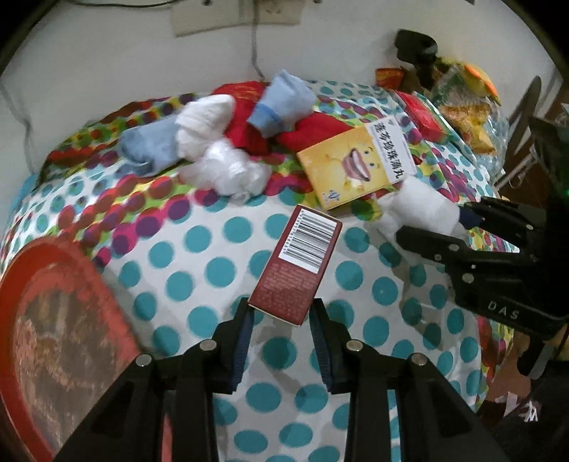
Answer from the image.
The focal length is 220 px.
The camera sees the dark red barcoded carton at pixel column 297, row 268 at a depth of 10.7 cm.
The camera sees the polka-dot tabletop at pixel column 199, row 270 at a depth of 16.2 cm.
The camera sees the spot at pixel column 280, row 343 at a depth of 14.4 cm.
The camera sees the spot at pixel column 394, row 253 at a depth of 17.9 cm.
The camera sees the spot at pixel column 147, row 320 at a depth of 14.1 cm.
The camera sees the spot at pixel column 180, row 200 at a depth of 18.6 cm.
